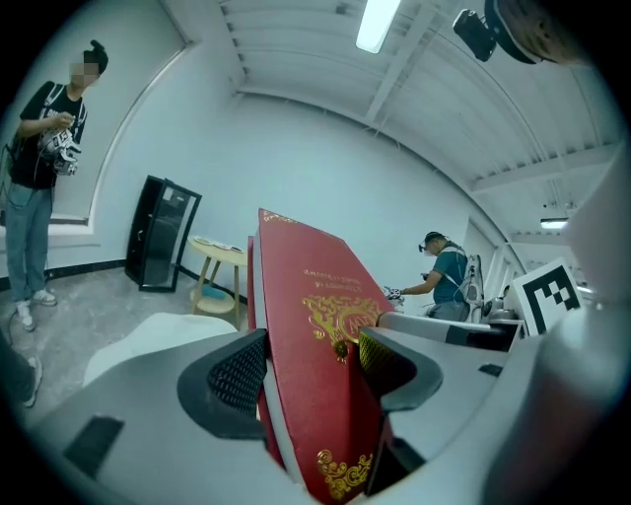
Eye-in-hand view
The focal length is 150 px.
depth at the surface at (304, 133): 1.62 metres
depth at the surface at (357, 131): 1.64 metres
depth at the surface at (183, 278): 1.52 metres
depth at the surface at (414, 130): 1.41 metres
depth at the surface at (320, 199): 1.70 metres
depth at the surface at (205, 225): 1.63 metres
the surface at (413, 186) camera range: 1.73 metres
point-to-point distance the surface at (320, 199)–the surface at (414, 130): 1.62 metres
